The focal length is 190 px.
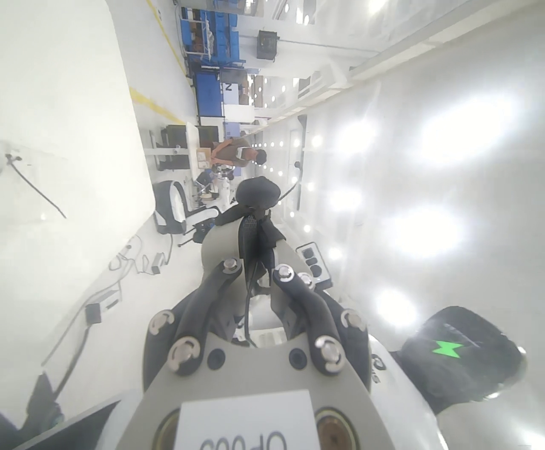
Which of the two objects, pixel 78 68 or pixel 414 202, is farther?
pixel 414 202

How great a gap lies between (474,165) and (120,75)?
14.449ft

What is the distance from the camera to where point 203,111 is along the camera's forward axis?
19.427 ft

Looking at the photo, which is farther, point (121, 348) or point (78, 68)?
point (121, 348)

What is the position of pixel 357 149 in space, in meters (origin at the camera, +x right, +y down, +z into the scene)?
(2.302, -1.776, 4.570)

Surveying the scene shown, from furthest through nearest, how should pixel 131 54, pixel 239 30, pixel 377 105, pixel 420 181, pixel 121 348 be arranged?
pixel 239 30 > pixel 377 105 > pixel 420 181 > pixel 131 54 > pixel 121 348

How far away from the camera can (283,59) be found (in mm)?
5107

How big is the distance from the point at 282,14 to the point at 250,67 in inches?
55.22

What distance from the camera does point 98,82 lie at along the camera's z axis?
443mm

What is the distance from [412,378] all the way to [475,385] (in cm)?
10.9

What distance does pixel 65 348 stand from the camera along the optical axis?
3.514 ft

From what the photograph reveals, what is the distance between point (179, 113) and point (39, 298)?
4.908 meters

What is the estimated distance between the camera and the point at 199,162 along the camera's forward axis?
2214mm

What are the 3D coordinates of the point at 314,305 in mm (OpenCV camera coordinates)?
(21, 32, 75)

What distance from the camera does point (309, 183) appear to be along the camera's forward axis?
6.065m

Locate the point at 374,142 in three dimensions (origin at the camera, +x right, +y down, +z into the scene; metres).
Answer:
(2.506, -1.793, 4.224)

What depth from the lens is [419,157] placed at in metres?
3.513

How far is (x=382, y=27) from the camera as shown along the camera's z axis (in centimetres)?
437.4

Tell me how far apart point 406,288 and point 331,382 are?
15.565 ft

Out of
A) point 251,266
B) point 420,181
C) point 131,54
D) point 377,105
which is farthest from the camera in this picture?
point 377,105

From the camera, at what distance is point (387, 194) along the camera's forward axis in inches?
156.93

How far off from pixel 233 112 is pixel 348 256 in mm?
5726
